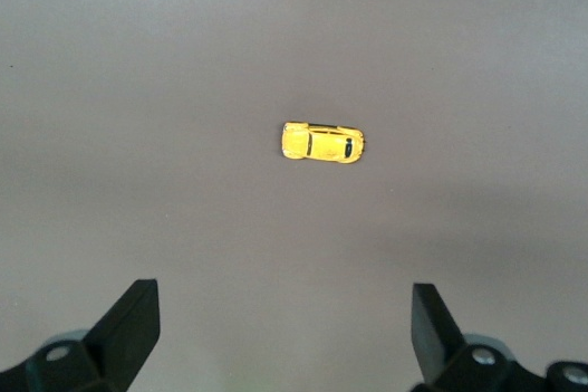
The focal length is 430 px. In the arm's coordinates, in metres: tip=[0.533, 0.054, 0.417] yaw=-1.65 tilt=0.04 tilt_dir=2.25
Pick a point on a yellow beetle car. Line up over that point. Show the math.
Yellow beetle car: pixel (306, 141)
Going straight down, the gripper lands at: (315, 137)
Gap right in the image ≈ -0.011 m
Gap up in the image ≈ -0.006 m
Image right, in the arm's axes = (cos(yaw), sin(yaw)) = (cos(-1.65), sin(-1.65)) = (-0.079, -0.997)
Image up, in the arm's axes = (-sin(yaw), cos(yaw)) = (0.997, -0.079)
Move = gap right × image right + gap up × image up = -0.011 × (-0.079, -0.997) + (-0.006) × (0.997, -0.079) = (-0.005, 0.011) m
Target = tip + move = (0.533, 0.054) + (-0.005, 0.011) = (0.528, 0.065) m
Length of the move = √((-0.005)² + 0.011²) = 0.012 m
Lined up to begin with (within 0.02 m)? 0.012 < 0.02, so yes
